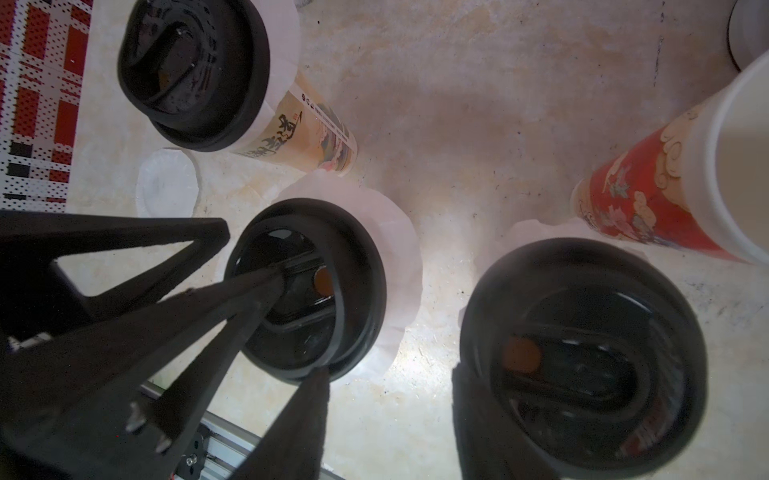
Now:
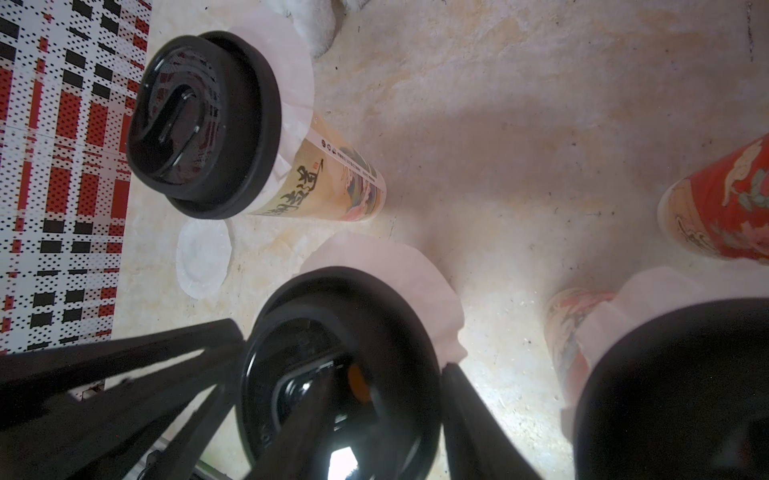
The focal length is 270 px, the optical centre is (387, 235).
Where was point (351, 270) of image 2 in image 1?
[326, 203]
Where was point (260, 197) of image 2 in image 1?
[245, 136]
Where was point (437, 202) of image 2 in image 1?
[401, 168]
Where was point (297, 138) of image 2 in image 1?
[282, 89]
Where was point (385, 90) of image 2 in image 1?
[365, 54]
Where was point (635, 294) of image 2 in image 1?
[512, 235]
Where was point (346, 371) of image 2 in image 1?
[313, 274]
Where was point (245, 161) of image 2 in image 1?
[235, 102]
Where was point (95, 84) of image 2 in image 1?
out of view
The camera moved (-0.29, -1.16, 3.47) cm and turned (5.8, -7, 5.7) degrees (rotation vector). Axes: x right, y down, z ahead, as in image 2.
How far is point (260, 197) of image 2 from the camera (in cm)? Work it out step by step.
In image 1: (245, 136)
Lens distortion: small
With the camera's turn undone = (245, 136) rotated by (-5.8, 7, -5.7) degrees = (281, 182)
Parallax in x = 281 - 260 = 21 px
Pixels from centre = 281 - 387 = -106 px
Depth = (focal length * move right - pixels from centre * move ahead) / parallax = (270 * (-0.29) - (-106) * 3.47) / 21 = (-78.3 - (-367.82)) / 21 = 289.52 / 21 = 13.8 cm
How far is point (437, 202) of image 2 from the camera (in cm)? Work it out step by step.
In image 1: (401, 168)
Lens distortion: small
With the camera's turn undone = (401, 168) rotated by (-5.8, 7, -5.7) degrees = (428, 193)
Parallax in x = 428 - 437 = -9 px, too small to triangulate
Estimated depth ~ 27.1 cm
